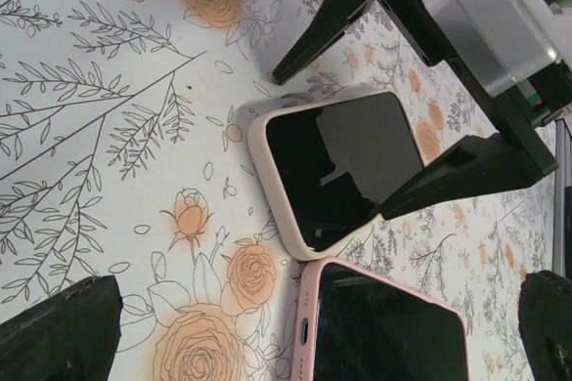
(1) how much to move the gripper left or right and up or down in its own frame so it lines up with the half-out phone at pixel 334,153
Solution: Right: 1.0 cm / down: 3.2 cm.
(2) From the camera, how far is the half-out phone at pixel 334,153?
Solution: 23.6 cm.
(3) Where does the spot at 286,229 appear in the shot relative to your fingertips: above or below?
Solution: Above.
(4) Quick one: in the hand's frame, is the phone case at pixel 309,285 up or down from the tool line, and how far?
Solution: Down: 6.9 cm.
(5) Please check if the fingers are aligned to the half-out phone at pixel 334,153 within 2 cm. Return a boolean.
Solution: False
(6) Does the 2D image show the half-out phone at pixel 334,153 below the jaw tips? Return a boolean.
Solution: False.
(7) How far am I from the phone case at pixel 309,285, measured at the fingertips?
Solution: 10.4 cm.
